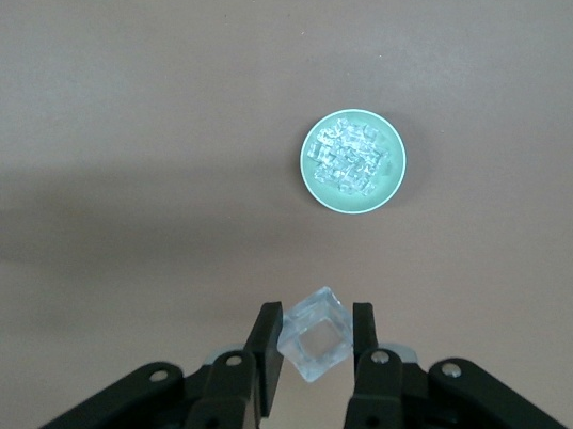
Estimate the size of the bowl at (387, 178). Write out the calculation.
True size ≈ 13.8 cm
Edge pixels: (300, 161), (406, 161)
Size in the image = 406 − 300 = 106 px
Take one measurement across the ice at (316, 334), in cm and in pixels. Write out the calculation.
True size ≈ 2.8 cm
Edge pixels: (295, 305), (336, 363)
Size in the image = √((336 − 295)² + (363 − 305)²) = 71 px
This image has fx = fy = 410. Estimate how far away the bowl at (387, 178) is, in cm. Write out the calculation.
Distance from the camera = focal length × true size / size in the image = 410 × 13.8 / 106 = 53.4 cm
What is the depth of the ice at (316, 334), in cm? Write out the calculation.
Distance from the camera = focal length × true size / size in the image = 410 × 2.8 / 71 = 16.2 cm
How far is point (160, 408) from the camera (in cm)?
10.2
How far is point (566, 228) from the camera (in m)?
0.597
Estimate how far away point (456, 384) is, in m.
0.102
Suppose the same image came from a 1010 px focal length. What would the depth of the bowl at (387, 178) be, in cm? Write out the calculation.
Distance from the camera = focal length × true size / size in the image = 1010 × 13.8 / 106 = 131.5 cm
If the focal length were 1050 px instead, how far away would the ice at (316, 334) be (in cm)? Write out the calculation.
Distance from the camera = focal length × true size / size in the image = 1050 × 2.8 / 71 = 41.4 cm
